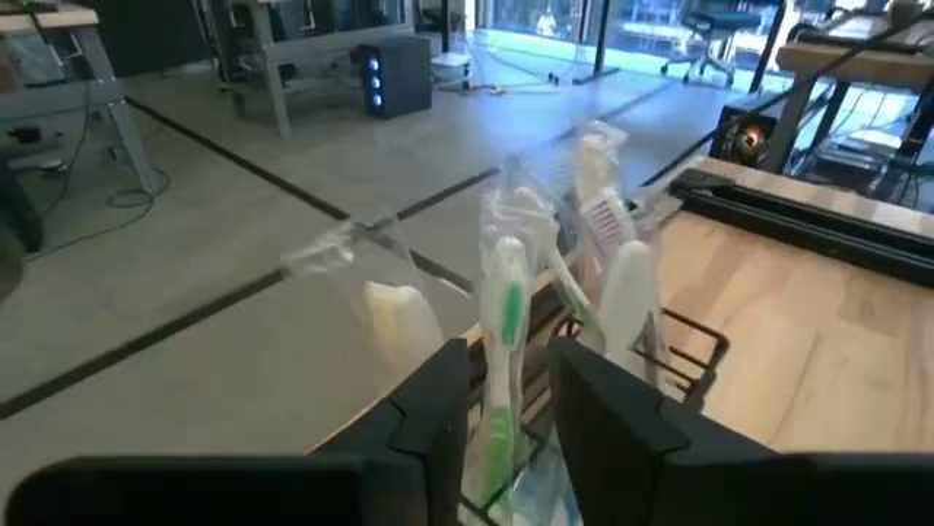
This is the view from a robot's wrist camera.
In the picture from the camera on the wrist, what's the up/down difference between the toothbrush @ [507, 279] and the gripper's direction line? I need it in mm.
up: 6 mm
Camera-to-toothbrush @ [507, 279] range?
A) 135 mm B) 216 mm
A
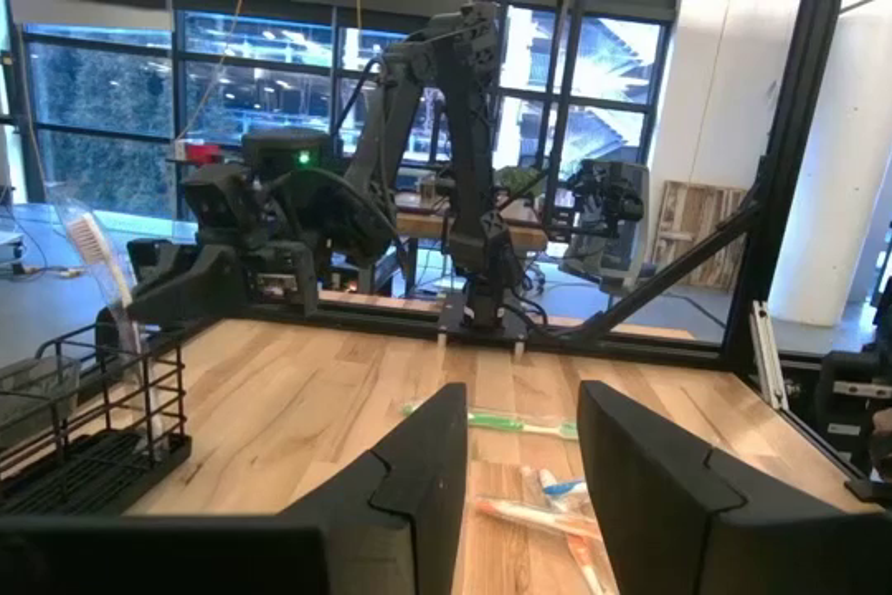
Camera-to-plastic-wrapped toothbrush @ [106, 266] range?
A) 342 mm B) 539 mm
A
